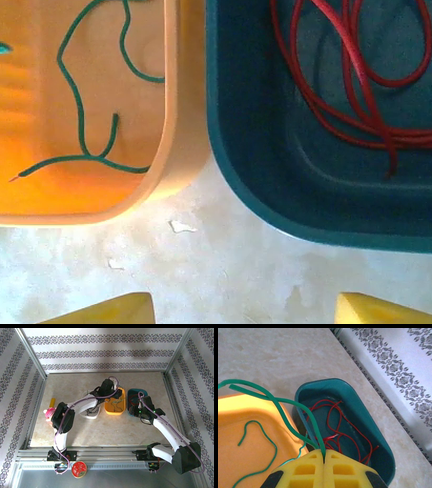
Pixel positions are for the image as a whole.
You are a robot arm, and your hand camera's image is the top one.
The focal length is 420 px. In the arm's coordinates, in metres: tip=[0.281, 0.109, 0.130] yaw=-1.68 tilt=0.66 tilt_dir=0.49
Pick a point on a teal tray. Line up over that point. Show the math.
Teal tray: pixel (252, 163)
Going straight down, the gripper lands at: (340, 245)
Gap right in the picture ≈ -0.026 m
Gap up in the picture ≈ 0.038 m
Picture right, in the arm's axes = (cos(yaw), sin(yaw)) = (cos(-1.68), sin(-1.68)) = (-0.109, -0.994)
Picture up, in the arm's axes = (-sin(yaw), cos(yaw)) = (0.994, -0.109)
Move = gap right × picture right + gap up × picture up = -0.026 × (-0.109, -0.994) + 0.038 × (0.994, -0.109) = (0.041, 0.022) m
Goal = tip + move = (0.281, 0.109) + (0.041, 0.022) = (0.322, 0.131) m
Distance to move = √(0.041² + 0.022²) = 0.047 m
Lined up before the move (within 0.02 m)? 0.047 ≥ 0.02, so no
